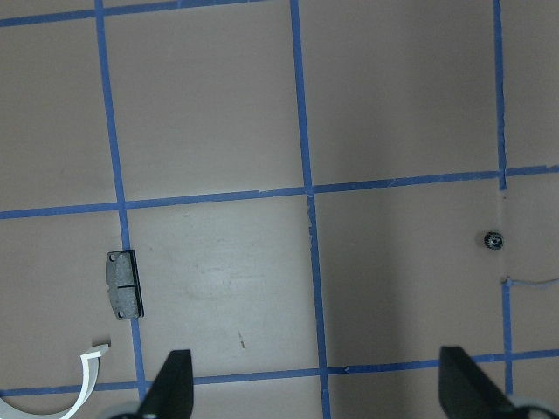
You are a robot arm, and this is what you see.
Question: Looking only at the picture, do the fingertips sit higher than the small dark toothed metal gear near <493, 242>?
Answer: No.

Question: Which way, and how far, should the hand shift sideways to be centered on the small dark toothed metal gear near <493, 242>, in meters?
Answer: Maybe 0.253 meters right.

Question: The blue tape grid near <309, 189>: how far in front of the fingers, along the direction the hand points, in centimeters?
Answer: The blue tape grid near <309, 189> is 35.9 centimeters ahead.

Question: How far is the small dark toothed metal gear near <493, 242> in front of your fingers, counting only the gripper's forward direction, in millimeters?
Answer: 354 millimeters ahead.

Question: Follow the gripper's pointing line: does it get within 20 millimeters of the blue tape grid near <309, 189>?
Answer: no

